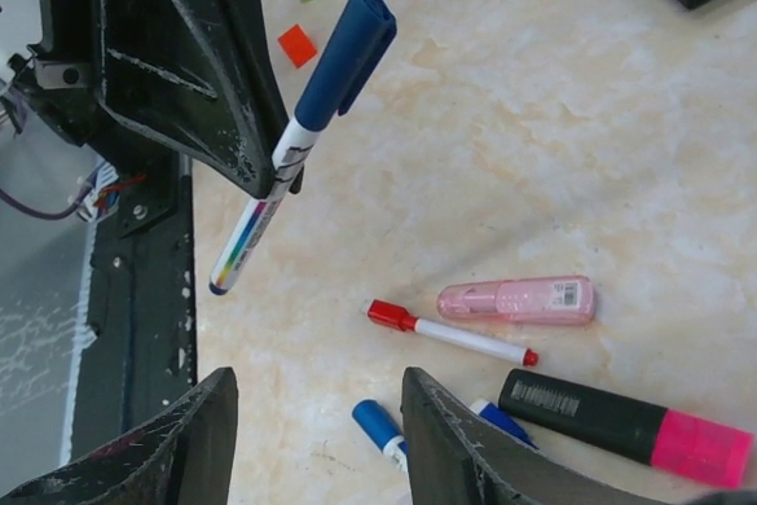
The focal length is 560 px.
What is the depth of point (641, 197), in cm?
31.1
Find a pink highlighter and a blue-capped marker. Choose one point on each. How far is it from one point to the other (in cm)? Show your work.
Pink highlighter: at (550, 299), depth ≈ 29.5 cm
Blue-capped marker: at (382, 430), depth ≈ 30.6 cm
Difference across the image ≈ 11.3 cm
Depth difference = 30.6 − 29.5 = 1.1 cm
Total distance = √(difference across the image² + depth difference²) = √(11.3² + 1.1²) = 11.4 cm
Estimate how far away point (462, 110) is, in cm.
40.8
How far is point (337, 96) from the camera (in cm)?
15.5
